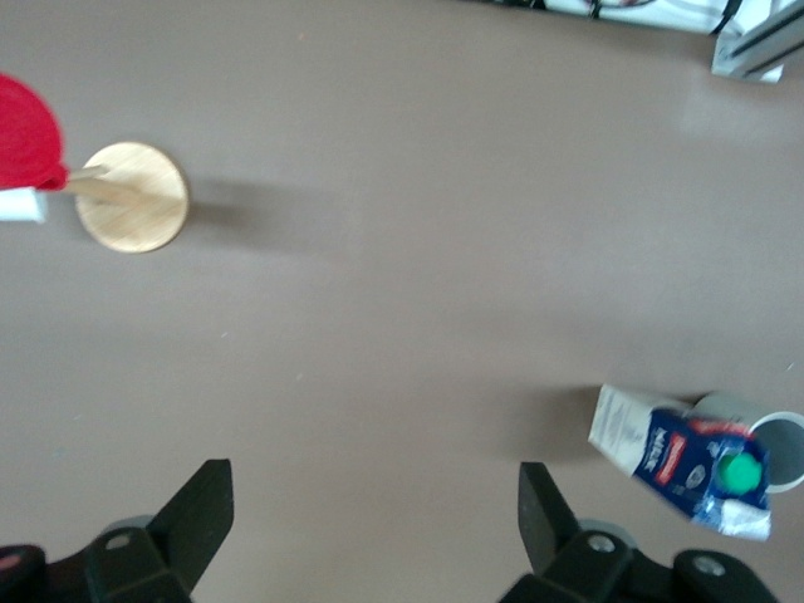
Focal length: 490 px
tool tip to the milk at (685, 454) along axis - 26.0 cm.
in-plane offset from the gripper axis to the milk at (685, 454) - 25.9 cm to the right, 9.2 cm down.
